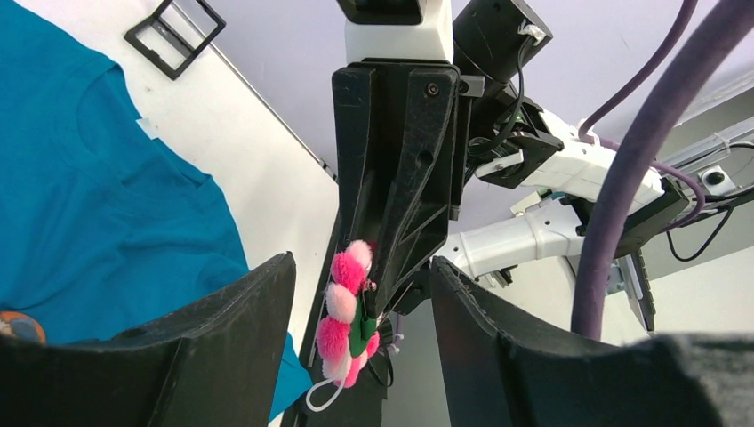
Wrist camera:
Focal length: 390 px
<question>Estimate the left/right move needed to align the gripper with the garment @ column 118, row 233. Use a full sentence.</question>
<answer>To line the gripper up with the garment @ column 118, row 233, it needs to move 22.1 cm left.</answer>
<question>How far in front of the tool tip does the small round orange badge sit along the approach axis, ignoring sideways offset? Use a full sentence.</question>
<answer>The axial distance from the jaws to the small round orange badge is 2.1 cm.</answer>
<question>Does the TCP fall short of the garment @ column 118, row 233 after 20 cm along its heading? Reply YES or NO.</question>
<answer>NO</answer>
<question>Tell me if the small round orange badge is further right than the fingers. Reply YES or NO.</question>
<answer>NO</answer>
